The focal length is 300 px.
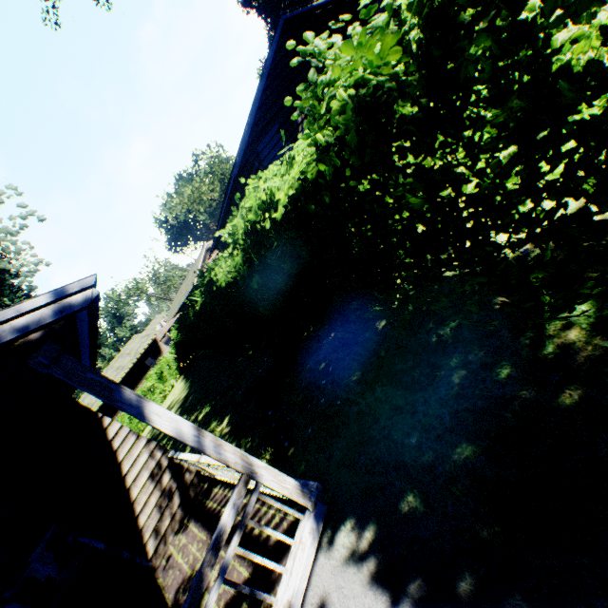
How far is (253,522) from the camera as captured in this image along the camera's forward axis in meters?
3.35

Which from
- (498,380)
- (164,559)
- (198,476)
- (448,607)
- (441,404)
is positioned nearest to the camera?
(448,607)

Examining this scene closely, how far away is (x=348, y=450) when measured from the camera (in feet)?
13.5

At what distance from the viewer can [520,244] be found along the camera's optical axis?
2.30m

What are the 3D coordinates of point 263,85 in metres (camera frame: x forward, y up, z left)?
(11.40, 8.17, 1.51)

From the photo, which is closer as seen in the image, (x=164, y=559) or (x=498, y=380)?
(x=498, y=380)

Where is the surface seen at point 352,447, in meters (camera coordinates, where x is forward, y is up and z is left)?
(4.08, -1.93, -0.66)

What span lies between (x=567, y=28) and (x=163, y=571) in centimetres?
1428

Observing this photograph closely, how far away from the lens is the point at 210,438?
335 centimetres

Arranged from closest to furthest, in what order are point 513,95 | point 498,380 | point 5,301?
point 513,95 < point 498,380 < point 5,301

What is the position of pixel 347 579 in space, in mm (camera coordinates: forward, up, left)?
(3008, -2731, -428)

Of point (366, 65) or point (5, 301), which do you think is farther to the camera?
point (5, 301)

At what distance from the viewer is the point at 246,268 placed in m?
4.85

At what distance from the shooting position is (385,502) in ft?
10.5

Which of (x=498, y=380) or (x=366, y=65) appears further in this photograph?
(x=498, y=380)

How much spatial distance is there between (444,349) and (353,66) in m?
3.19

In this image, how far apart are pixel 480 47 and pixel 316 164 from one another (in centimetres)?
174

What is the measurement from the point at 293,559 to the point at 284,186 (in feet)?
13.2

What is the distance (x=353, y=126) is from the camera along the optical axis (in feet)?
6.21

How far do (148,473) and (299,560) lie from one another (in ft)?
16.9

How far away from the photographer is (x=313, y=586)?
327 centimetres

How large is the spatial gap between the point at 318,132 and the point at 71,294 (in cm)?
252

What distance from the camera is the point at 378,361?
186 inches
